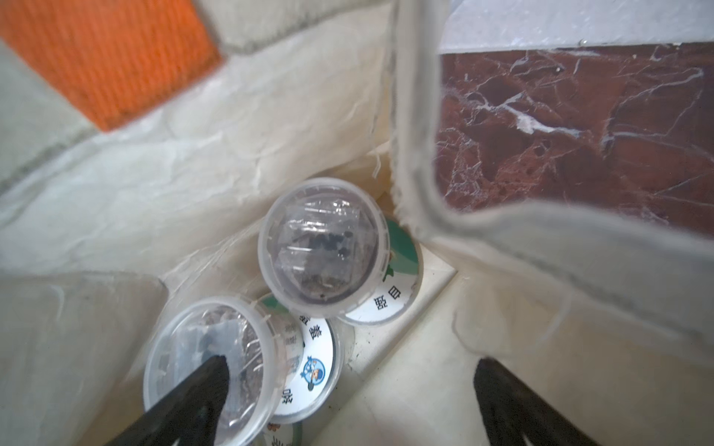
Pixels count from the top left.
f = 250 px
(1) quick check: point 201,154 or point 491,193 closer to cam?
Solution: point 201,154
(2) Which would the camera see as farther away: point 111,240 or point 566,32?
Solution: point 566,32
(3) Give me the depth of point 215,114. (Unit: centimeters) No need to be exact. Write numbers in words.
Solution: eight centimetres
(4) Which lies at the greater depth: point 353,258 or point 604,35?
Solution: point 604,35
